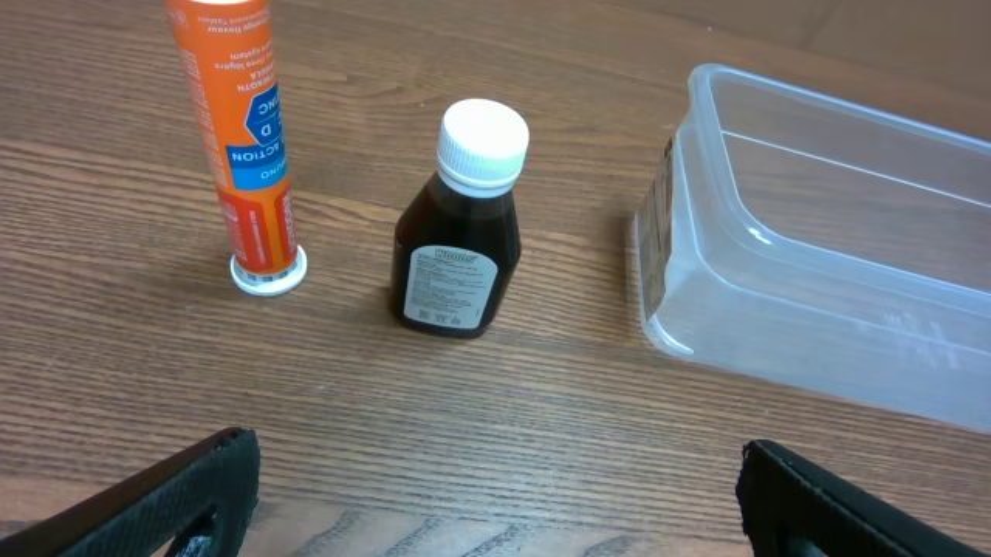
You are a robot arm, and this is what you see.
In reach or out of reach: with a 70 centimeters straight-line reach from the fingertips, is the container at (813, 217) within reach? yes
left or right: which way must the orange tube shift to be centred horizontally in the frame? right
To get to the orange tube, what vertical direction in the photo does the container at (813, 217) need to move in? up
In the image, to move the orange tube to the white cap at (483, 141), is the direction down or up? down
If the orange tube were pushed to the container at (813, 217), would it move closer to the viewer or farther from the viewer? farther
